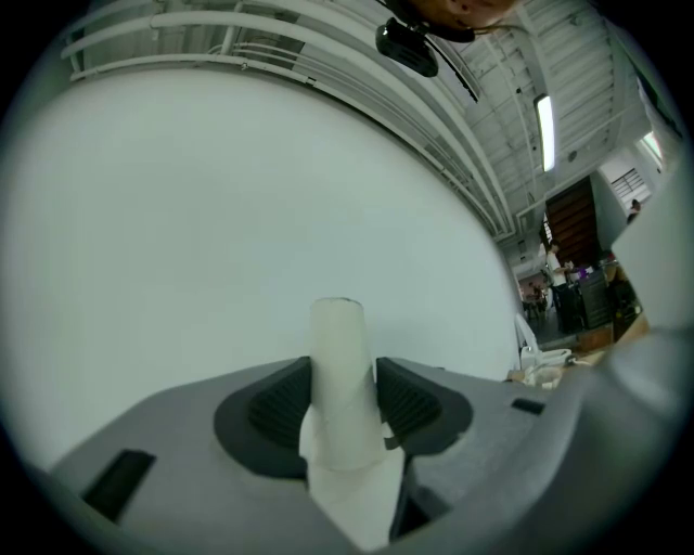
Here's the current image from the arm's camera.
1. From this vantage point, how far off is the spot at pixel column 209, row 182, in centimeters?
Roughly 22.9 cm.
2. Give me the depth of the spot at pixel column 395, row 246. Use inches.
That's 17.7 in.
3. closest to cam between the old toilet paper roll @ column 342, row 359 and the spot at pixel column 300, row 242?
The old toilet paper roll @ column 342, row 359, by the look of it.
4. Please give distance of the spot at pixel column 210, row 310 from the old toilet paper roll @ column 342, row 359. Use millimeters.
roughly 200 mm
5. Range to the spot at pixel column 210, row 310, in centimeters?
Depth: 18.4 cm.
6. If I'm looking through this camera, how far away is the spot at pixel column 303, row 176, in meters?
Roughly 0.354 m.
